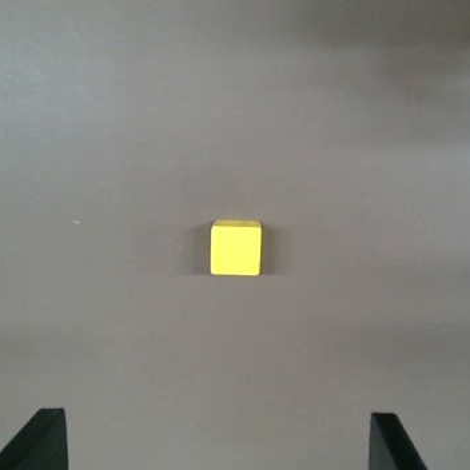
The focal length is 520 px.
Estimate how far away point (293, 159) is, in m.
0.549
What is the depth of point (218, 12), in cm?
52.2
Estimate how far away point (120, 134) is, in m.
0.542
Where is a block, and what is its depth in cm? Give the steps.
Pixel: (235, 250)
Opposite edges: (208, 248), (263, 248)
Apparent size = 263 - 208 = 55 px
Real size ≈ 5.4 cm
Distance from the camera = focal length × real size / apparent size = 520 × 5.4 / 55 = 51.1 cm
